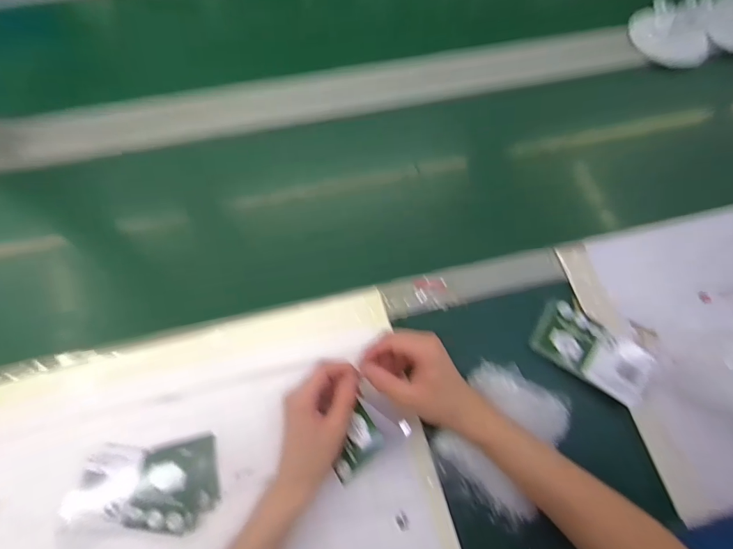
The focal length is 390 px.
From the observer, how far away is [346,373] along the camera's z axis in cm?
40.2

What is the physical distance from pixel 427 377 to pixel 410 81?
54.5 centimetres

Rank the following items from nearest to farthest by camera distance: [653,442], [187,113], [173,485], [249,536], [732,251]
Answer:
[249,536]
[173,485]
[653,442]
[732,251]
[187,113]

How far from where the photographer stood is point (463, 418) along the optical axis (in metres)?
0.385

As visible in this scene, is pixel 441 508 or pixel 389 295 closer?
pixel 441 508

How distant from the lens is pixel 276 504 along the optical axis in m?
0.366

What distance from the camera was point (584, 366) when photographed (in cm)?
46.9

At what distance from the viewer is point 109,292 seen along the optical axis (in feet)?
3.412

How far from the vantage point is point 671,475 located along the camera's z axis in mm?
427

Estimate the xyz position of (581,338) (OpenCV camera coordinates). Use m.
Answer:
(0.263, 0.079, 0.472)

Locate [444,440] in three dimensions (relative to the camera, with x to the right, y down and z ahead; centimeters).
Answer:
(8.7, 18.6, 43.1)

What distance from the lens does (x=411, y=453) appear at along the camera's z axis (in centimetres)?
42.9

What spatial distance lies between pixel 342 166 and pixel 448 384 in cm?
53.2

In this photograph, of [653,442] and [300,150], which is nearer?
[653,442]

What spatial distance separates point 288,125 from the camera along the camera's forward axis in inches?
29.38

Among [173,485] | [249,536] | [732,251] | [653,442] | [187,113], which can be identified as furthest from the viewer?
[187,113]

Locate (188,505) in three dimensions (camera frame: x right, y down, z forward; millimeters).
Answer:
(-185, 240, 401)

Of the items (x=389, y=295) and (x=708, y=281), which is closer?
(x=389, y=295)

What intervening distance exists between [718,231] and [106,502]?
33.81 inches

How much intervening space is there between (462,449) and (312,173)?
58.0 cm

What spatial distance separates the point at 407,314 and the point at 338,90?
0.465 metres

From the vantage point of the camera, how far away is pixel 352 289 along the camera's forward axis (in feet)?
2.732

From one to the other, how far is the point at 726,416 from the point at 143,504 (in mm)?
651
